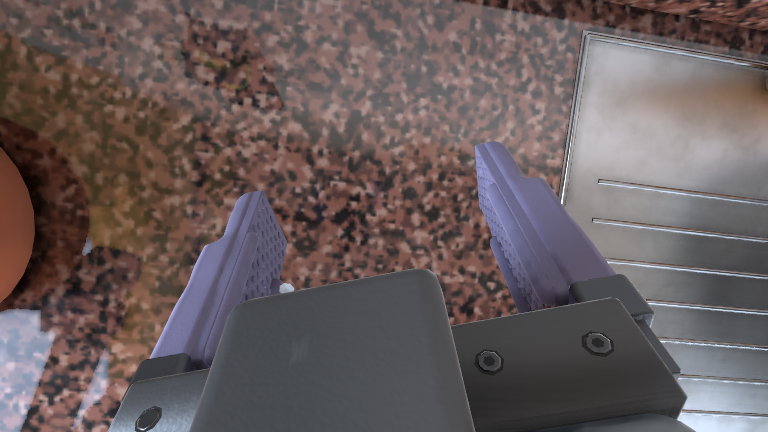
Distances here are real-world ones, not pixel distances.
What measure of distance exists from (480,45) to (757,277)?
15.57 inches

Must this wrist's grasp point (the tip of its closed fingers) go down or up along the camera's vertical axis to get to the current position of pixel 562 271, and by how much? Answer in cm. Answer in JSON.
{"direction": "down", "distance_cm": 2.0}

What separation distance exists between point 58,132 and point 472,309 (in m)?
0.42

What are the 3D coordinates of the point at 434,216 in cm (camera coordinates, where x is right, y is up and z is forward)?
(5.0, -0.1, 39.0)

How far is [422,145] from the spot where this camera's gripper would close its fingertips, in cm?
23.7

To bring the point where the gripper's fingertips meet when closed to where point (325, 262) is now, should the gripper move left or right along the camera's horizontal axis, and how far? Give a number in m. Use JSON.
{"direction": "left", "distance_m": 0.053}

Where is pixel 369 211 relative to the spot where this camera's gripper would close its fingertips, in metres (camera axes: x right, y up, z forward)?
(-0.010, -0.003, 0.225)

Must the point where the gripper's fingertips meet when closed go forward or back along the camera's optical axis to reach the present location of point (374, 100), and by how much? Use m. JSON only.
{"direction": "forward", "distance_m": 0.217}

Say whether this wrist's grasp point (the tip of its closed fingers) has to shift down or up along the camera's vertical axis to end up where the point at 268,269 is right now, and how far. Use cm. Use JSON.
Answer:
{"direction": "down", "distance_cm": 2.7}

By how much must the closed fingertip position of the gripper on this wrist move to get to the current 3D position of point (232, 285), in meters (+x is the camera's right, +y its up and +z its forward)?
(-0.039, -0.027, -0.046)

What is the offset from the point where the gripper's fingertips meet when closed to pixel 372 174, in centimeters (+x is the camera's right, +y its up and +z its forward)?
(-0.7, 3.2, 22.2)

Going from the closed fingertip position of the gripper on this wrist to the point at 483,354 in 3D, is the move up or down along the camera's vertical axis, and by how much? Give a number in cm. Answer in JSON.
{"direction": "down", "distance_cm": 3.1}

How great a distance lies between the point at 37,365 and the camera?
36.2 centimetres

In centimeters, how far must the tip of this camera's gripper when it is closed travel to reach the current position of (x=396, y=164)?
22.8

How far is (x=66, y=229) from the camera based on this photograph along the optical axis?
13.98 inches

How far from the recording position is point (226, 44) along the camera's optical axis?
0.36 metres

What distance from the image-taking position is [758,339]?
440 millimetres

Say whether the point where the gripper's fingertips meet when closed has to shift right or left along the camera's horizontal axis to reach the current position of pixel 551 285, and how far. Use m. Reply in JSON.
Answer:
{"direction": "right", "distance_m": 0.041}

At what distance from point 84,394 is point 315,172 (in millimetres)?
300

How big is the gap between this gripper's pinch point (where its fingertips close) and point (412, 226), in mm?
234
